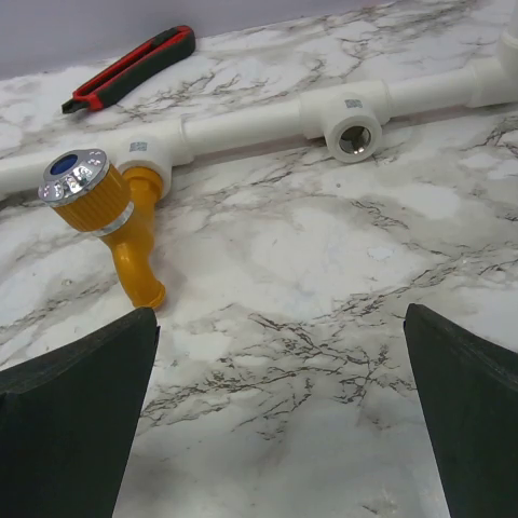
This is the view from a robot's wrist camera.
what length is the red-and-black utility knife
In inches, please. Answer in JSON. -> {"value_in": 5.8}
check: width of the red-and-black utility knife < 0.7 inches? Answer in JSON. -> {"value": false}
Given the red-and-black utility knife and the orange fitting, return the one farther from the camera. Answer in JSON. -> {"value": "red-and-black utility knife"}
